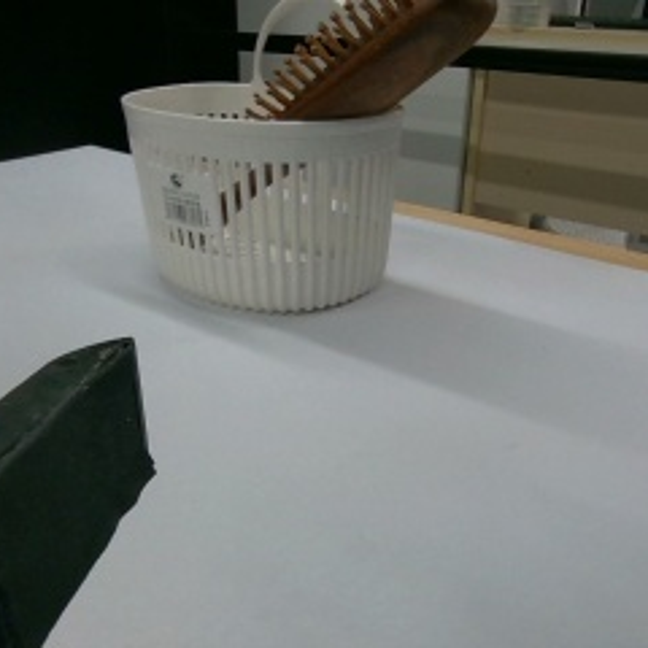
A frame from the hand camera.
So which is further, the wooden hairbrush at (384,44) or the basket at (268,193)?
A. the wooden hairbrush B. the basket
B. the basket
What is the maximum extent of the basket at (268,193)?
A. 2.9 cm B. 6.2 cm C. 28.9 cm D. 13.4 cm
D. 13.4 cm
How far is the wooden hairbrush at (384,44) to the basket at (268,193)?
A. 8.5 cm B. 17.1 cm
A. 8.5 cm
